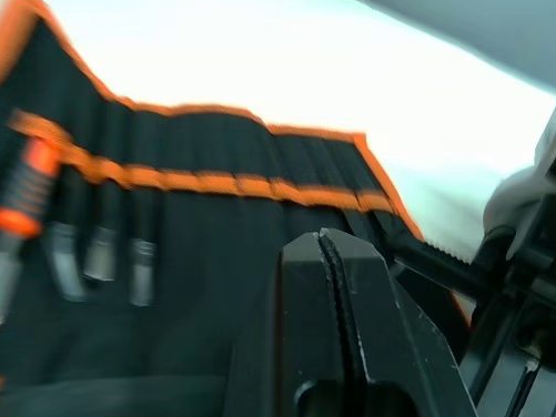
[INFO] the surface at <437, 353> depth from viewpoint: 6.2 cm.
[INFO] closest between the surface at <193, 332> and the surface at <454, 308>: The surface at <193, 332>.
[INFO] the surface at <183, 349> distance from viewpoint: 13.1 cm.
[INFO] more remote of the surface at <164, 165> and the surface at <67, 297>: The surface at <164, 165>.
[INFO] 3D dist the surface at <193, 332> to the surface at <36, 413>: 4.6 cm.
[INFO] depth of the surface at <36, 413>: 10.7 cm.
